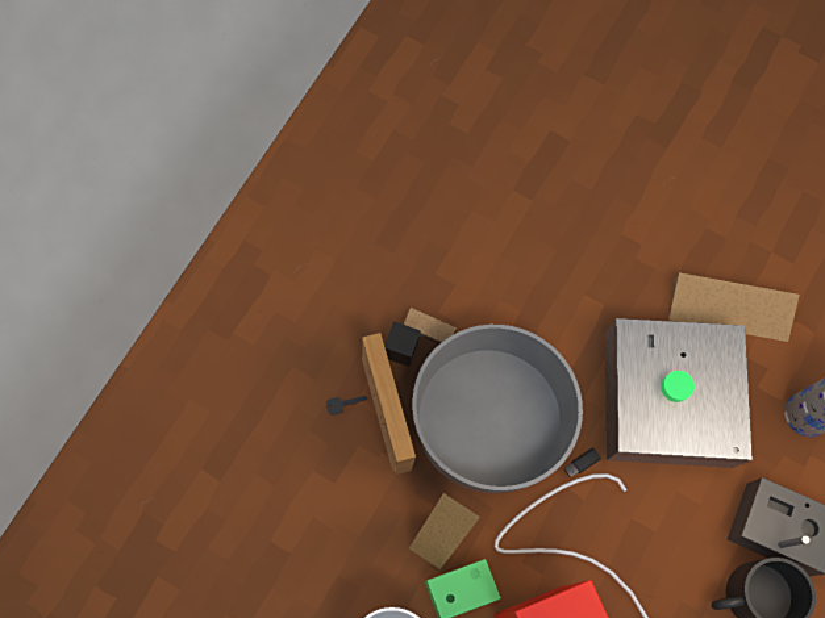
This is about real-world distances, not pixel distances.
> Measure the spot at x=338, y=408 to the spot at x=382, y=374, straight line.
Roughly 11 cm.
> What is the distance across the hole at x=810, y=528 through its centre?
Roughly 2 cm.
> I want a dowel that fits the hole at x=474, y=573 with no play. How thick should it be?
Roughly 1 cm.
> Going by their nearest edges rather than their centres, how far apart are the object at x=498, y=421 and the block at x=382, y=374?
Roughly 1 cm.
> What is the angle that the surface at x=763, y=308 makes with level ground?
Roughly 25°.
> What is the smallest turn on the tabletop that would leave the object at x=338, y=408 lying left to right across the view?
Roughly 15°.
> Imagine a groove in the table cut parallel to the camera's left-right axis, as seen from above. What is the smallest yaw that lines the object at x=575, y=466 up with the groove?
Roughly 34°.
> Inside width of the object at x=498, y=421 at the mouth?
Roughly 18 cm.
